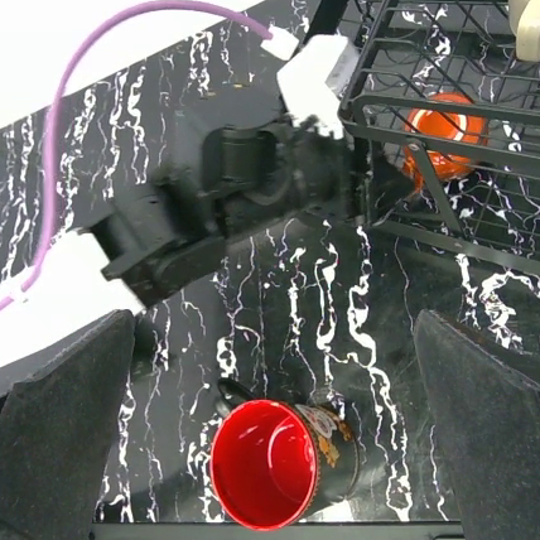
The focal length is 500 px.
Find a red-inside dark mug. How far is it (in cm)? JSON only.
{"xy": [268, 462], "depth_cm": 47.1}
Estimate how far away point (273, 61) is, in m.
0.69
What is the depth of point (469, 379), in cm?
10.5
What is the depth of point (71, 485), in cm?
10.3
